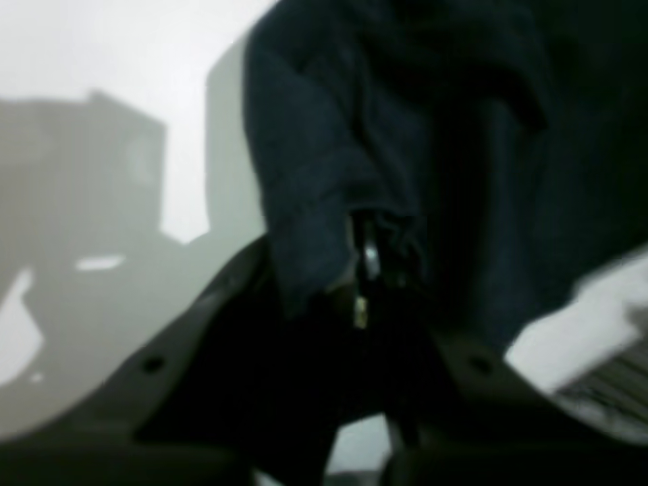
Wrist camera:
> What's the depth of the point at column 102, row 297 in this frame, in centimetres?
Depth: 12.8 cm.
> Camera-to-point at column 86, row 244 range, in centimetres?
Approximately 12.0 cm.
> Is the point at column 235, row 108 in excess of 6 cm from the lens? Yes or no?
yes
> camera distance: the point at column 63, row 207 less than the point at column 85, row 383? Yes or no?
yes
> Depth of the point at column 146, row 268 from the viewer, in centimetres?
Roughly 12.9 cm.
